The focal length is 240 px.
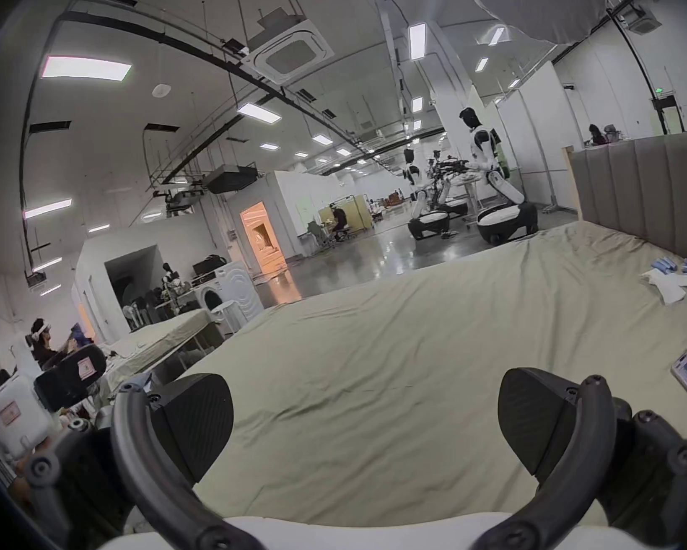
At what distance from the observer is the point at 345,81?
602.7cm

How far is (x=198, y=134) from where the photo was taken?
5.65 m

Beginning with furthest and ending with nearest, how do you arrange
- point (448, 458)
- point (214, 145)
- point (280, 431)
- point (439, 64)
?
point (214, 145) > point (439, 64) > point (280, 431) > point (448, 458)

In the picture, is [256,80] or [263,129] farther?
[263,129]

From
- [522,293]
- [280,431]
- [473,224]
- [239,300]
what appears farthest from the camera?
[473,224]

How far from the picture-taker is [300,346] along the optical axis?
0.84 metres

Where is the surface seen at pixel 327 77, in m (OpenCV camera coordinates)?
(-0.607, -6.038, 5.684)

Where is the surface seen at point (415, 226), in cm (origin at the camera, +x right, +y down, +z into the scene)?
(122.6, -82.7, 390.7)

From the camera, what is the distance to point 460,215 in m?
4.58

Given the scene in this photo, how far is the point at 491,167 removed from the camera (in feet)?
6.36

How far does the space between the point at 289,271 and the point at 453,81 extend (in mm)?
6906

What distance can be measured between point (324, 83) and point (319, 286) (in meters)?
6.56

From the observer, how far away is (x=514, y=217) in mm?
2012

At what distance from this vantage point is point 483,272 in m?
0.81

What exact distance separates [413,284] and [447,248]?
2293mm

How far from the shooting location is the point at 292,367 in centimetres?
72.0

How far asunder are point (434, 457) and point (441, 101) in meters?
6.87

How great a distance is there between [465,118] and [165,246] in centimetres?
813.9

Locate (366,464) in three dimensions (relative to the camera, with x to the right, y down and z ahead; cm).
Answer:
(3.2, 31.3, 31.3)

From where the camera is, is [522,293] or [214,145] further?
[214,145]

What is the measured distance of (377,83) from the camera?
20.805ft

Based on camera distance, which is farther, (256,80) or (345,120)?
(345,120)

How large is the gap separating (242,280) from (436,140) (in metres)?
8.15
